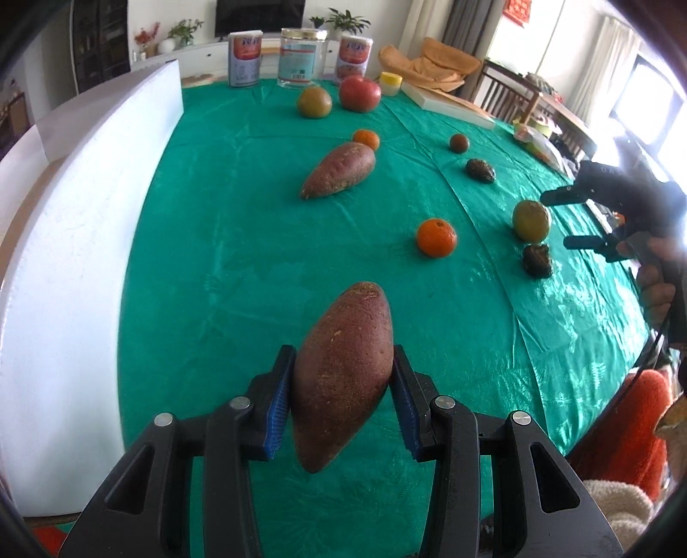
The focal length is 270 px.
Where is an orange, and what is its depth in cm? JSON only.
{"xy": [437, 239], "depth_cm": 19.3}
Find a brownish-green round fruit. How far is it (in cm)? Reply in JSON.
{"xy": [313, 103], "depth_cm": 29.3}
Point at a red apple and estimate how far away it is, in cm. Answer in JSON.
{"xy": [359, 93], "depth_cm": 32.2}
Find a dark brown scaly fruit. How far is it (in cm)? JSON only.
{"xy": [478, 169], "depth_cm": 29.4}
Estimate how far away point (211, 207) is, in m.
0.20
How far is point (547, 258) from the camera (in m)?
0.21
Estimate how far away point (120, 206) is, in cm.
14.4
